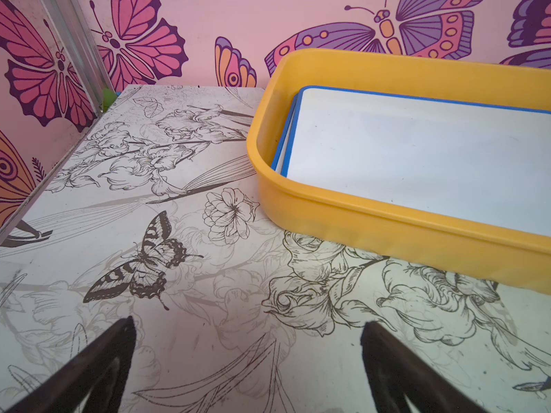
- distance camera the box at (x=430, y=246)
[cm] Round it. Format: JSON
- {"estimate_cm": 17}
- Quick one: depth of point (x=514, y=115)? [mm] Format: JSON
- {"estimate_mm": 297}
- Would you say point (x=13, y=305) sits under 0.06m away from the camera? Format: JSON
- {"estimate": false}
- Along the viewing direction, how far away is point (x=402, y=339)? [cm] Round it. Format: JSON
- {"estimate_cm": 17}
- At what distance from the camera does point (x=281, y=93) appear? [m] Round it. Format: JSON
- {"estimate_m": 0.26}
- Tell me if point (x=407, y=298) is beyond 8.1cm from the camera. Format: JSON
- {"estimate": true}
